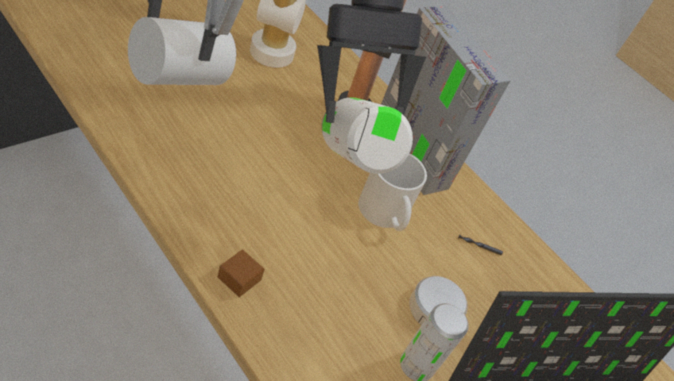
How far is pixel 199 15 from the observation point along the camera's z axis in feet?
4.544

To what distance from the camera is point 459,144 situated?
3.671 ft

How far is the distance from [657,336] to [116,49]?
40.69 inches

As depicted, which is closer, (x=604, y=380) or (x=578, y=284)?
(x=604, y=380)

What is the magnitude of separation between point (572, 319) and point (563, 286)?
0.268 meters

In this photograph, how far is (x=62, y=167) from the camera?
208.0 cm

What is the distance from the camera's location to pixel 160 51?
0.698 metres

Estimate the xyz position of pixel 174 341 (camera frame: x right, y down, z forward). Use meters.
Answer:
(-0.436, 0.406, 1.797)

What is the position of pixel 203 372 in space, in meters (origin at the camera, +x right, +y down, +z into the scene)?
(-0.352, 0.479, 1.761)

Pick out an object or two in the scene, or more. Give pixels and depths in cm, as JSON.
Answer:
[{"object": "block", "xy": [240, 273], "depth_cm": 96.1}, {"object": "mug", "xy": [177, 53], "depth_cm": 70.3}, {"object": "box", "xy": [447, 96], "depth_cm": 109.0}]

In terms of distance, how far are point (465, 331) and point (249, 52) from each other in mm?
745

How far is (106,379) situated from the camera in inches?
66.42

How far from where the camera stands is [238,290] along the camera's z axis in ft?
3.160

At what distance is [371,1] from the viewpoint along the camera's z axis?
2.565 ft

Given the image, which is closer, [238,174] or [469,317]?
[469,317]

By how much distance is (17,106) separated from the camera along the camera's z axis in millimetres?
1990

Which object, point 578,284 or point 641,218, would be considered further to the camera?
point 641,218

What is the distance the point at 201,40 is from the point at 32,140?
5.299ft
